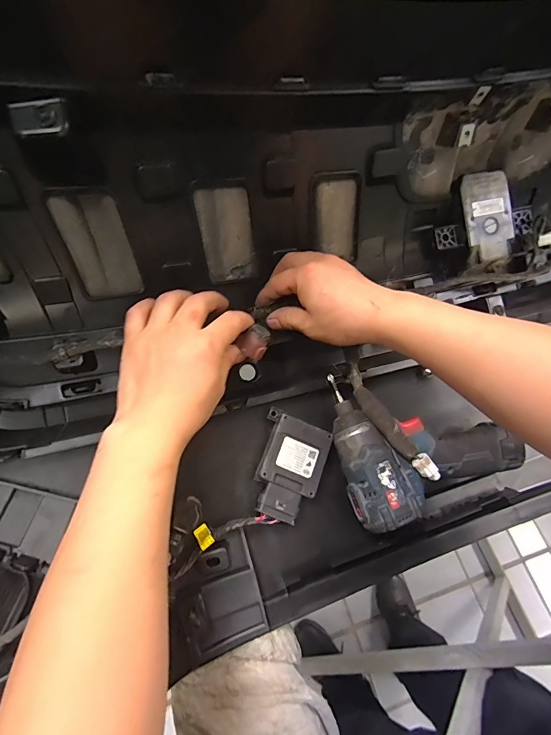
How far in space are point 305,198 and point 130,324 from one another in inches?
8.56

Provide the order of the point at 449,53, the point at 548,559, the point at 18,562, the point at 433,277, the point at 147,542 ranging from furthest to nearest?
the point at 548,559 > the point at 433,277 > the point at 449,53 > the point at 18,562 > the point at 147,542

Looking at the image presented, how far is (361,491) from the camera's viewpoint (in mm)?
346

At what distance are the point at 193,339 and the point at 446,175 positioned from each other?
35.2cm

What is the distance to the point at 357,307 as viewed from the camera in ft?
1.063

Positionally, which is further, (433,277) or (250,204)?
(433,277)

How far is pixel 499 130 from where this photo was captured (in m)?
0.416

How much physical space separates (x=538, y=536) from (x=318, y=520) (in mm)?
1467

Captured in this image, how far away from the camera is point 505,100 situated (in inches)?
14.81

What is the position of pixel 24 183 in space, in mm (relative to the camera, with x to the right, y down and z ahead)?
(-196, -144, 294)

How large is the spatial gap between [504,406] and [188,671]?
32.2 centimetres

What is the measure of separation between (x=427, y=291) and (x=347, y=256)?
0.105 m

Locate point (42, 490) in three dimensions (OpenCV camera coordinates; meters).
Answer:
(-0.198, 0.104, 0.319)

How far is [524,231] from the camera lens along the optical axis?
461mm

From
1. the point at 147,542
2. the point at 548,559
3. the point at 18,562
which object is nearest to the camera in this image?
the point at 147,542

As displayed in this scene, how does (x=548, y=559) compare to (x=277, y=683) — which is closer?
(x=277, y=683)

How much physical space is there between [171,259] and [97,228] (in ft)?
0.232

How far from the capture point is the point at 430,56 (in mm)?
338

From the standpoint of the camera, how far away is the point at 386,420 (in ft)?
1.167

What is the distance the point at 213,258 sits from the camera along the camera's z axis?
0.395 meters

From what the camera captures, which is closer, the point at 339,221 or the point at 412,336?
the point at 412,336

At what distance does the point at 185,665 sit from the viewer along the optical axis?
0.985 feet

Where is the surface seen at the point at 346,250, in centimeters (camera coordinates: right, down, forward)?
(8.3, -13.8, 44.4)
